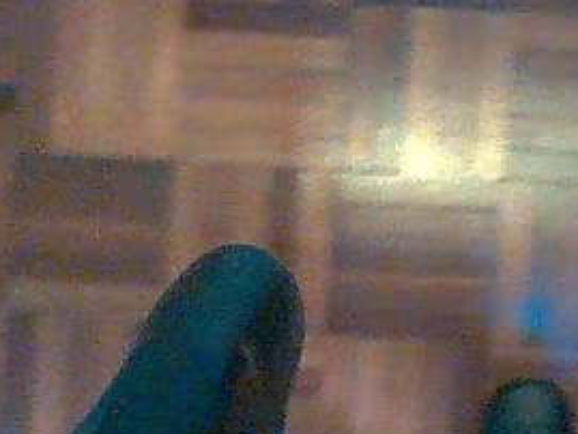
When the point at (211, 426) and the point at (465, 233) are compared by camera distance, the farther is the point at (465, 233).
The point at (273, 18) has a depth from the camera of 65.2 cm.
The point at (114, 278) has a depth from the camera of 66.1 cm.
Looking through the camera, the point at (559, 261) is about 61.0 cm away.
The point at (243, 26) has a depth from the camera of 65.6 cm.
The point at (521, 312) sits 61.2 cm from the camera.
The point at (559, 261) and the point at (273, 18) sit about 27.3 cm from each other.
